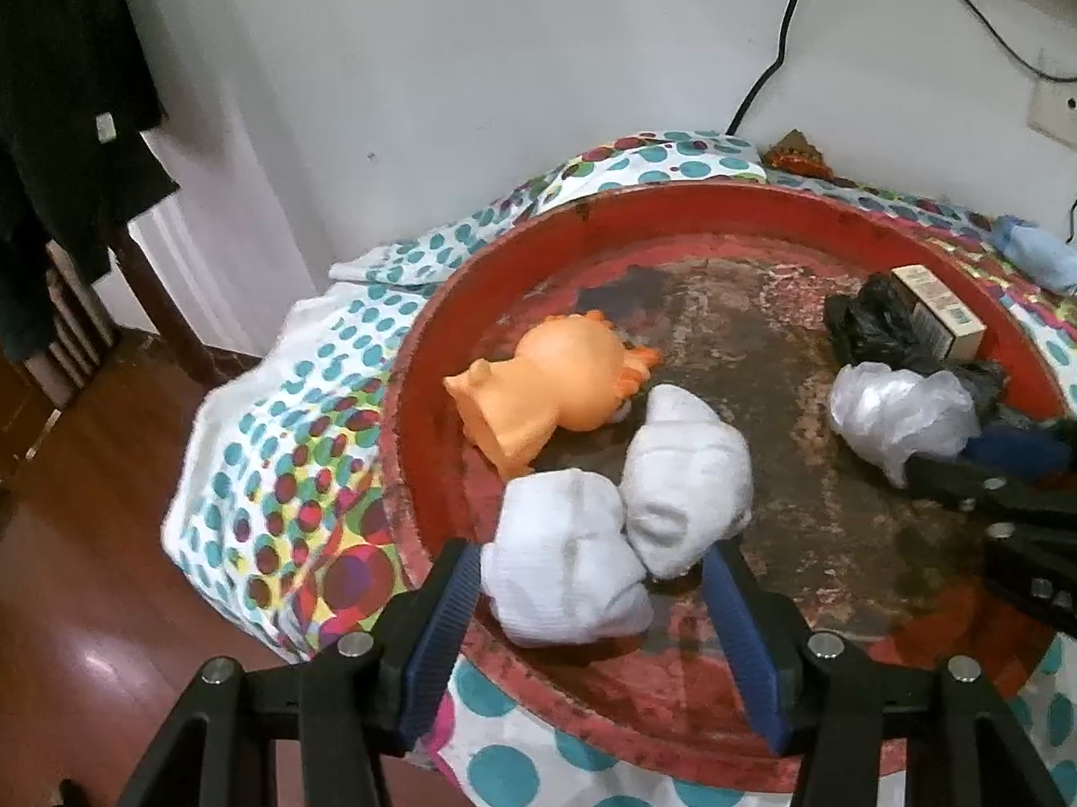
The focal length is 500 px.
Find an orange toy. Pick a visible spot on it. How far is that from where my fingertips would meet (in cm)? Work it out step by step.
Where the fingertips would meet: at (589, 544), depth ~ 13.1 cm
Orange toy: at (573, 372), depth ~ 18.9 cm
Ahead = object depth - fingertip depth = 18.9 - 13.1 = 5.8 cm
Right of the fingertips ~ -0.6 cm
Down from the fingertips ~ -5.1 cm
Total distance = sqrt(ahead**2 + right**2 + down**2) = sqrt(5.8**2 + (-0.6)**2 + (-5.1)**2) = 7.7 cm
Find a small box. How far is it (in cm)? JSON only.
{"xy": [944, 322], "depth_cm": 20.9}
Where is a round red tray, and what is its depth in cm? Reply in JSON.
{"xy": [720, 274], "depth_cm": 28.7}
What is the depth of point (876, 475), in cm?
19.0
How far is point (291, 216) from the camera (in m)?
0.664
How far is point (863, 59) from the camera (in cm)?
29.7
